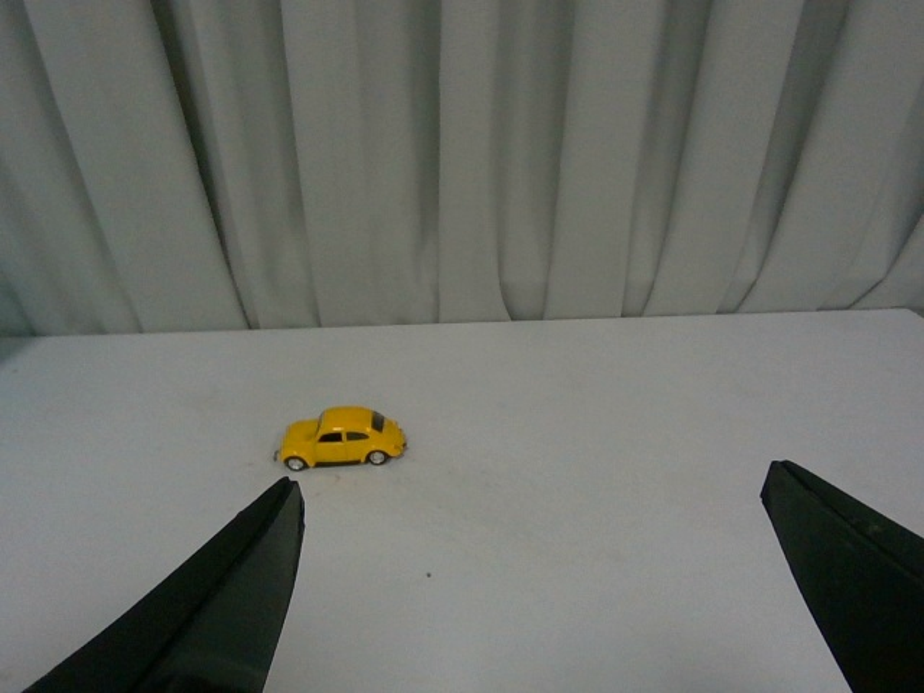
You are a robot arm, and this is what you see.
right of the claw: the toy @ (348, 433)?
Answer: No.
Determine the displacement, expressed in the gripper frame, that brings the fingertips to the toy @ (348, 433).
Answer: Left by 3.9 in, down by 8.5 in, forward by 11.4 in.
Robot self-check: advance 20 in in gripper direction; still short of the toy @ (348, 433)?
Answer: No.
